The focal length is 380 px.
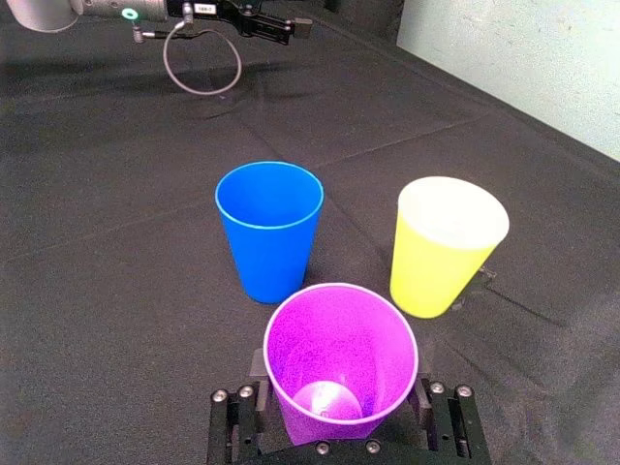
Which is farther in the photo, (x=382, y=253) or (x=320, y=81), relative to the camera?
(x=320, y=81)

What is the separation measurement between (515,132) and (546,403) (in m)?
0.355

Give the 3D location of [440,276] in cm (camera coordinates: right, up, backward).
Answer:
(7.5, -2.2, -22.5)

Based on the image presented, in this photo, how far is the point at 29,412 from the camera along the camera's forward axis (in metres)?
0.208

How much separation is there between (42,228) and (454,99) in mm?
510

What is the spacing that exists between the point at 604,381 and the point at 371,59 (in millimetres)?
546

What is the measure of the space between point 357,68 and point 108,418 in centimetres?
55.7

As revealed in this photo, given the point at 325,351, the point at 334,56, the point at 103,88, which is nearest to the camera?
the point at 325,351

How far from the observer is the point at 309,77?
550 mm

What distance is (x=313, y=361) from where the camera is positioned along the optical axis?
0.194 m

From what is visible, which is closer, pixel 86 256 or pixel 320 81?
pixel 86 256

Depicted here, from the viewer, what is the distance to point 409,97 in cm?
52.5

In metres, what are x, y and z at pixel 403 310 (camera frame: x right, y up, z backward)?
(0.064, -0.051, -0.272)

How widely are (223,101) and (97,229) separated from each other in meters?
0.249

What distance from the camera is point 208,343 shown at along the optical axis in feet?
0.800

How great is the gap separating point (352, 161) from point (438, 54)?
0.706 m

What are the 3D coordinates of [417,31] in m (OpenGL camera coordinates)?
(0.266, 0.533, -0.974)

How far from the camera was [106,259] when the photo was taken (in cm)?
28.8

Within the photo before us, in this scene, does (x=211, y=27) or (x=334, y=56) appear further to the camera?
(x=211, y=27)

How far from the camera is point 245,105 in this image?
47.8cm

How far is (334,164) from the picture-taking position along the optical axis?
0.397 metres

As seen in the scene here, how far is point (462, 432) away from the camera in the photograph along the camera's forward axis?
14.2 cm

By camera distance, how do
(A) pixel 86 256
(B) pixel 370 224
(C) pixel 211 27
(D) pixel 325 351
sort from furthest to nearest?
(C) pixel 211 27 > (B) pixel 370 224 > (A) pixel 86 256 > (D) pixel 325 351
